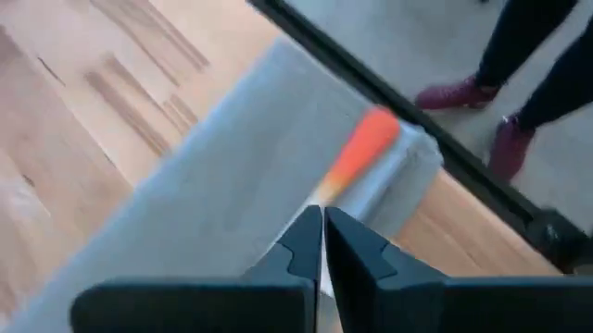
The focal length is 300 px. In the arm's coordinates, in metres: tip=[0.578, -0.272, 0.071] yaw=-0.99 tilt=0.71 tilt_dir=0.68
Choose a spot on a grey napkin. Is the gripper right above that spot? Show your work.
Grey napkin: at (232, 185)
Going straight down, the gripper lands at: (326, 240)
Gap right in the picture ≈ -0.053 m
Gap up in the picture ≈ 0.032 m
Picture right, in the arm's axes = (cos(yaw), sin(yaw)) = (cos(-0.99), sin(-0.99)) = (0.549, -0.836)
Picture up, in the arm's axes = (-sin(yaw), cos(yaw)) = (0.836, 0.549)
Move = gap right × picture right + gap up × picture up = -0.053 × (0.549, -0.836) + 0.032 × (0.836, 0.549) = (-0.002, 0.062) m
Goal = tip + move = (0.578, -0.272) + (-0.002, 0.062) = (0.576, -0.210) m
Length of the move = √((-0.002)² + 0.062²) = 0.062 m
Lined up (within 0.02 m)? 0.062 ≥ 0.02, so no
